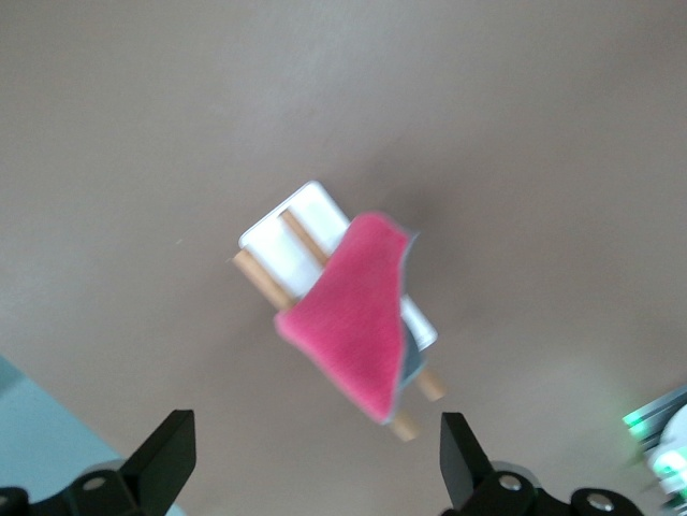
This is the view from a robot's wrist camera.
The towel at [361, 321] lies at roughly 12.7 inches from the camera.
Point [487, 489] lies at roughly 4.0 inches from the camera.
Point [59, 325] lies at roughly 18.9 inches from the camera.
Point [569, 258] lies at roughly 19.1 inches from the camera.
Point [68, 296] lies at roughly 18.5 inches from the camera.
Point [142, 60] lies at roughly 15.6 inches from the camera.
